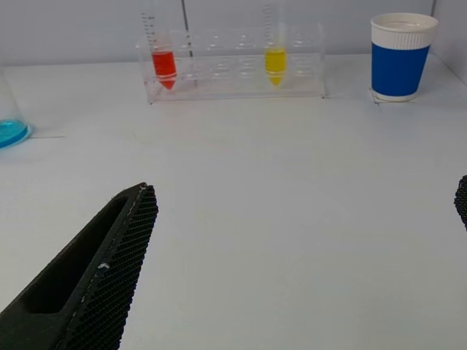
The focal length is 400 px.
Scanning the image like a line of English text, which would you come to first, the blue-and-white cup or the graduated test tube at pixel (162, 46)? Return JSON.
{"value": "the graduated test tube"}
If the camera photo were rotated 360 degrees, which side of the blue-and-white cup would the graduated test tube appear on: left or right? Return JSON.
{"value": "left"}
